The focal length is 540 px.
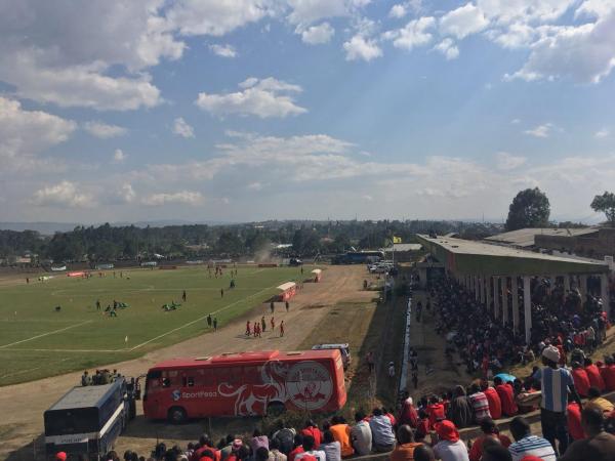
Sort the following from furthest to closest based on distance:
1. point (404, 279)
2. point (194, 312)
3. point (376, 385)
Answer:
point (404, 279), point (194, 312), point (376, 385)

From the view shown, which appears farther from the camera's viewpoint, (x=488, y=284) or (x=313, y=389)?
(x=488, y=284)

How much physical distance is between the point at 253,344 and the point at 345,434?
25.4m

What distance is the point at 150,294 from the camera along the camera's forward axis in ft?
224

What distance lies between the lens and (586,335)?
21.5m

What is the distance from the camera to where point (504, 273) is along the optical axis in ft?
81.7

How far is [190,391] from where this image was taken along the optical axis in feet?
68.2

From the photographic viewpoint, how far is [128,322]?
47625 millimetres

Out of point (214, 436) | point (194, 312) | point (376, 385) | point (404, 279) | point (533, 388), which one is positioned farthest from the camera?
point (404, 279)

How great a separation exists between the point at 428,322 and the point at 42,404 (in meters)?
24.9

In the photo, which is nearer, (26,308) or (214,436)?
(214,436)

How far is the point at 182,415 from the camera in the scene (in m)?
21.0

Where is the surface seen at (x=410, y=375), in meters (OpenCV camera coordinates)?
(4.90, 6.90, 25.58)

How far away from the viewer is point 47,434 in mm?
16672

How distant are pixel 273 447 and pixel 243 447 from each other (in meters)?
1.22

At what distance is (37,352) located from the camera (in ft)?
119

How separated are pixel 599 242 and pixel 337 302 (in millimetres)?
25660

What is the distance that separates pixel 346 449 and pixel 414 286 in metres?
48.4

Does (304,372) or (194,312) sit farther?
(194,312)

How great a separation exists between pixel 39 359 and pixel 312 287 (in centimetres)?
4258

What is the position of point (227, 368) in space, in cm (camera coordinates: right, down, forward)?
(-308, 528, 2059)

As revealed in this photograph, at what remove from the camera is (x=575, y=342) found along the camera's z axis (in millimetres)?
21266

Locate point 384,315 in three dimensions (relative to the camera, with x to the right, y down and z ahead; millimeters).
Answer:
(6672, 7290, 46344)
